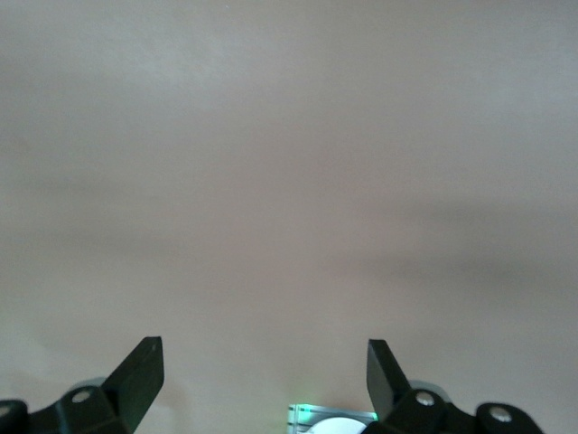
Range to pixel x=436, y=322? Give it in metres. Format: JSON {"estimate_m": 0.595}
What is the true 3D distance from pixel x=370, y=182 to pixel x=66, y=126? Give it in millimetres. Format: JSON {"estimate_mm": 498}
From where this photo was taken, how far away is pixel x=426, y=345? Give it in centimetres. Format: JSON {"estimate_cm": 60.8}
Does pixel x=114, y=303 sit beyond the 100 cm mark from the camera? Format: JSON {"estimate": false}
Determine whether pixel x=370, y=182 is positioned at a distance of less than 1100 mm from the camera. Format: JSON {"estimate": true}
